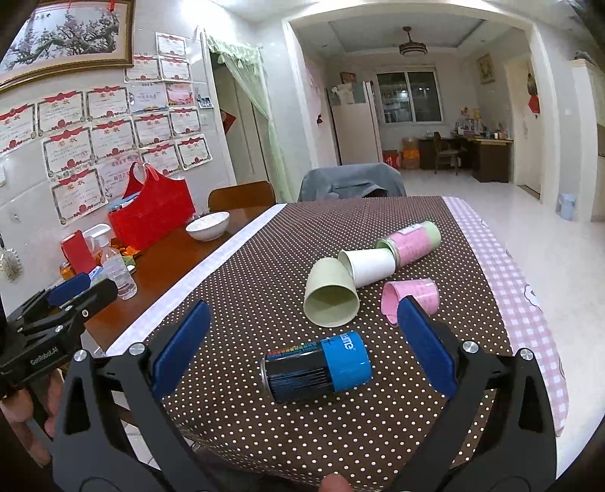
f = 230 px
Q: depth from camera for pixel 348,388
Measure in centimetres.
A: 21.4cm
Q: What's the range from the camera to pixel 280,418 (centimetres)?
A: 21.3cm
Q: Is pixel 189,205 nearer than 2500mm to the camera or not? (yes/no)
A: yes
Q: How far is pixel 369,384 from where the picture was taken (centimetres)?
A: 23.3cm
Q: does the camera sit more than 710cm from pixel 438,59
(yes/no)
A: no
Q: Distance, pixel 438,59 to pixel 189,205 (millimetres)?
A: 5361mm
